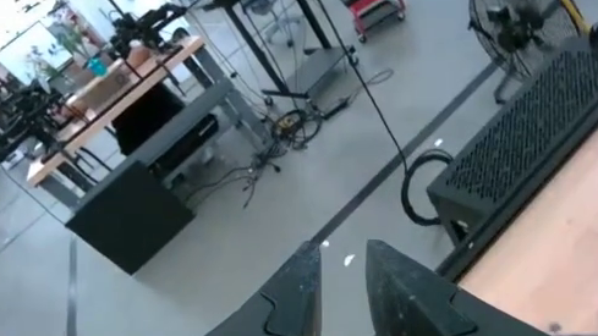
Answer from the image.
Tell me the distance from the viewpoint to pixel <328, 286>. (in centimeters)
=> About 161.3 centimeters.
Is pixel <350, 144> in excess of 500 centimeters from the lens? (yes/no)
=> No
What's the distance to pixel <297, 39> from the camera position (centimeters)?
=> 364.1 centimeters.
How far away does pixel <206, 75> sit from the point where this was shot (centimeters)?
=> Approximately 276.0 centimeters.
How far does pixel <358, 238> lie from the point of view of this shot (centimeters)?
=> The depth is 171.7 centimeters.
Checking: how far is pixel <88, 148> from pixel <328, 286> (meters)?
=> 2.537 meters
